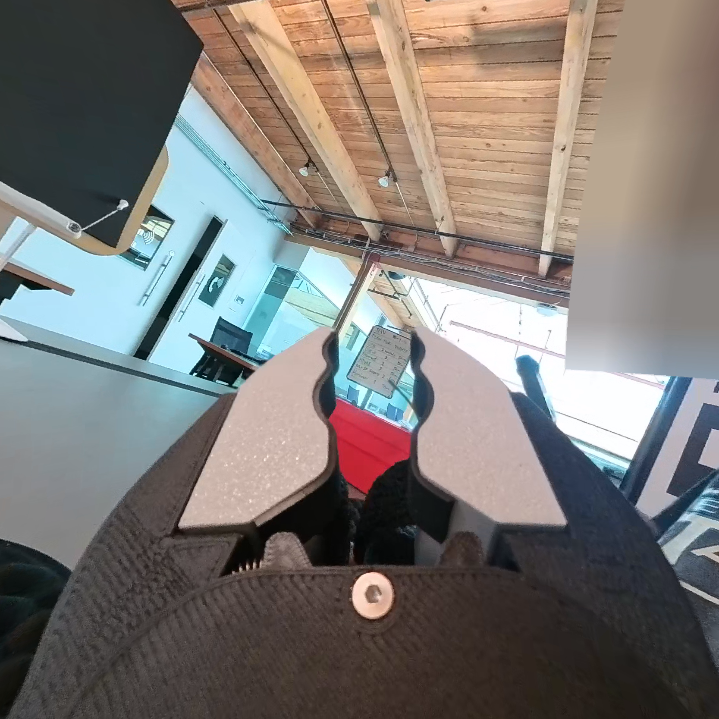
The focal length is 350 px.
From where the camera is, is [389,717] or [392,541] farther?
[392,541]

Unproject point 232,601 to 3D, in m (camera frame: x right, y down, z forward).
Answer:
(-0.017, 0.034, 0.050)

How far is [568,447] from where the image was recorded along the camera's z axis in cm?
7.4

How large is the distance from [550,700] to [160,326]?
5.715m

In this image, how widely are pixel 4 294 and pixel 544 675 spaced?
1992mm

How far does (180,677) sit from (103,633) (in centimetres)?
1.6

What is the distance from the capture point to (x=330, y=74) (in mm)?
3279

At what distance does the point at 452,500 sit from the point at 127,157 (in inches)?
27.10

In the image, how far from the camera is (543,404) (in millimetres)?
534

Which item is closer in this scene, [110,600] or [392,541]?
[110,600]

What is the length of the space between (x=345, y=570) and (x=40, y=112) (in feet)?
2.161

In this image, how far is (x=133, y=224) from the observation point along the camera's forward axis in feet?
1.845

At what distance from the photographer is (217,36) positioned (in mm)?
3497

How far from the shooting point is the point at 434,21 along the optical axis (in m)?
2.416

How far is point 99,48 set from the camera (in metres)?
0.509

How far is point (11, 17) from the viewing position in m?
0.430

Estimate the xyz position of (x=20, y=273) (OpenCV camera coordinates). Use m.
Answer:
(-1.283, -0.328, 1.404)

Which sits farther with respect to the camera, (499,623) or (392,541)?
(392,541)

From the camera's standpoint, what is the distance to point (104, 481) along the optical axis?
0.738ft

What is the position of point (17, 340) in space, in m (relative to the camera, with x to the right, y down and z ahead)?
(-0.427, -0.022, 0.463)

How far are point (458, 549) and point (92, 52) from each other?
744mm
